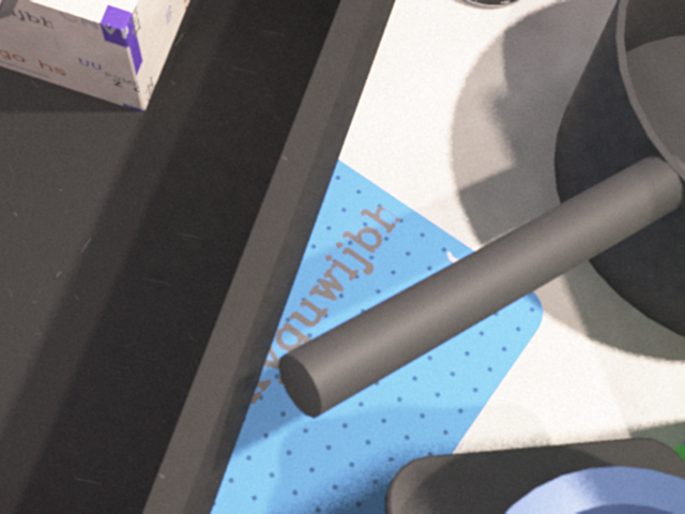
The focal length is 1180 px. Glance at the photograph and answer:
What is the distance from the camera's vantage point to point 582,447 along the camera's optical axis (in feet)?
1.241

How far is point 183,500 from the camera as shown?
1.089 ft

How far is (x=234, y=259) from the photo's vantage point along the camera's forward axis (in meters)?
0.494

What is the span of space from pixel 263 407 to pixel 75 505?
0.083m

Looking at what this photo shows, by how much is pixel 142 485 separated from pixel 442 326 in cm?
14.9

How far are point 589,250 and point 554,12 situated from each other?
20.3 cm

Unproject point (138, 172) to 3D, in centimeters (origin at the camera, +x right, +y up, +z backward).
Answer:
(-8.8, 3.6, -50.6)

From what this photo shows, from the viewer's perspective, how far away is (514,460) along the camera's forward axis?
0.374 m

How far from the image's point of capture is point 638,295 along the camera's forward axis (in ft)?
1.640

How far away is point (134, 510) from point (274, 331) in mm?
88

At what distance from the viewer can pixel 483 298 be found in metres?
0.380

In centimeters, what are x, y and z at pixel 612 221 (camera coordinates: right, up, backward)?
(9.3, 1.2, -41.0)

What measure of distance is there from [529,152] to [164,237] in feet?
0.558

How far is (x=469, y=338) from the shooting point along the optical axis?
1.620ft

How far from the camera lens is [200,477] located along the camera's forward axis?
0.352m

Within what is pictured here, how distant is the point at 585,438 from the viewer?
48.2cm

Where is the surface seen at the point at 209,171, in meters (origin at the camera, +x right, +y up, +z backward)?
(-0.058, 0.037, -0.510)

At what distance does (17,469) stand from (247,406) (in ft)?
0.299
